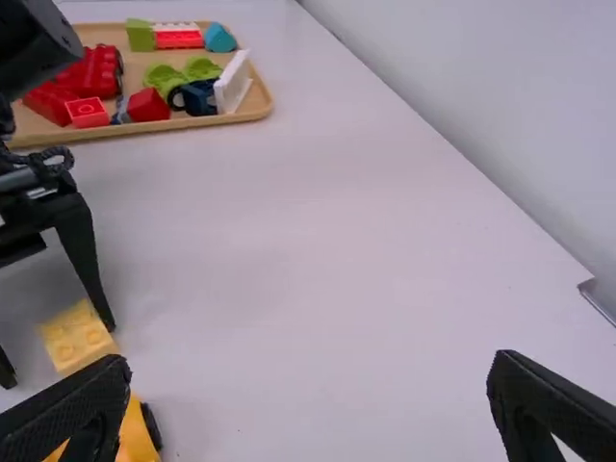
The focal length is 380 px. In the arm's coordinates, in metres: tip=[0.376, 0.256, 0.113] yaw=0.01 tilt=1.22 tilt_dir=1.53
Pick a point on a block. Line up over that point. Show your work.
Block: at (78, 339)
Spot straight below the gripper: below the image
Gap right in the image ~ -0.125 m
Gap up in the image ~ 0.070 m
Image right, in the arm's axes = (cos(yaw), sin(yaw)) = (cos(0.01), sin(0.01)) = (1.000, 0.010)
Image up, in the arm's axes = (-sin(yaw), cos(yaw)) = (-0.010, 1.000)
Move = gap right * image right + gap up * image up = -0.125 * (1.000, 0.010) + 0.070 * (-0.010, 1.000) = (-0.126, 0.069) m
New position = tip + move = (0.376, 0.256) + (-0.126, 0.069) = (0.250, 0.325) m
Distance to move = sqrt((-0.126)**2 + 0.069**2) = 0.144 m
Lined up to begin with (within 0.02 m)? 0.144 >= 0.02, so no
